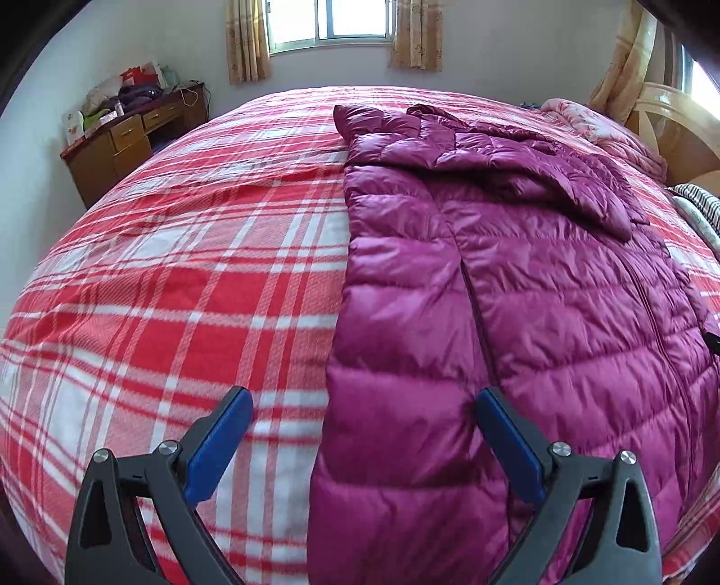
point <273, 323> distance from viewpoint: 13.3 centimetres
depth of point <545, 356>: 10.8 centimetres
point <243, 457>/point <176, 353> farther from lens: point <176, 353>
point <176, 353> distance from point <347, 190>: 15.9 centimetres
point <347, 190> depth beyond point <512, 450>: 12.3 centimetres
